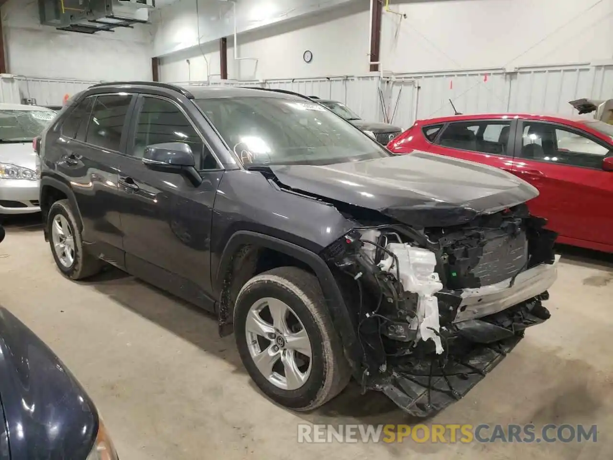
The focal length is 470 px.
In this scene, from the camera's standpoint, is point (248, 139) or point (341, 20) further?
point (341, 20)

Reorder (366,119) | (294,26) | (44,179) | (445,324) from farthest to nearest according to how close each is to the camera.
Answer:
1. (294,26)
2. (366,119)
3. (44,179)
4. (445,324)

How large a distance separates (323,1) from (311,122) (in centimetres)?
968

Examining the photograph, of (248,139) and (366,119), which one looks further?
(366,119)

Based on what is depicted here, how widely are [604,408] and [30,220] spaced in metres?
7.10

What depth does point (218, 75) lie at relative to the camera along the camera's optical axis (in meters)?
16.2

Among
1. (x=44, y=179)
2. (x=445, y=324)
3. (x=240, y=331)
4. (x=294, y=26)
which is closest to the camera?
(x=445, y=324)

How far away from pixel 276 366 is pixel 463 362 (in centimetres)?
101

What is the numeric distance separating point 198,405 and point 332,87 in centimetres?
989

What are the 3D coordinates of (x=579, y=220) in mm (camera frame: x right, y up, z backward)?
(2792, 100, -4832)

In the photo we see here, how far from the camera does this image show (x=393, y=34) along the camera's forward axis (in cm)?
1059

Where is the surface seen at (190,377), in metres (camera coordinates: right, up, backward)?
(-0.70, -0.89, -2.86)

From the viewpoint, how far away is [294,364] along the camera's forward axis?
96.3 inches

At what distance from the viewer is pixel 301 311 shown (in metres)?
2.27

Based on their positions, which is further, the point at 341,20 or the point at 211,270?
the point at 341,20

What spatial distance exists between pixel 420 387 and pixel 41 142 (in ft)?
13.1

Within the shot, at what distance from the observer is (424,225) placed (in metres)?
2.18

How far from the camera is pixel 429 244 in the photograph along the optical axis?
2.17 metres

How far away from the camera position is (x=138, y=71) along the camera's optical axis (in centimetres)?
1908

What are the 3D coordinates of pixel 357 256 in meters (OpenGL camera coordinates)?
(0.23, -0.12, -2.09)

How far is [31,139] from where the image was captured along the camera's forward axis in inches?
270

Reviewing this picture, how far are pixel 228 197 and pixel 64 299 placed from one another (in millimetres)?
2255

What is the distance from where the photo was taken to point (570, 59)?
8.14 m
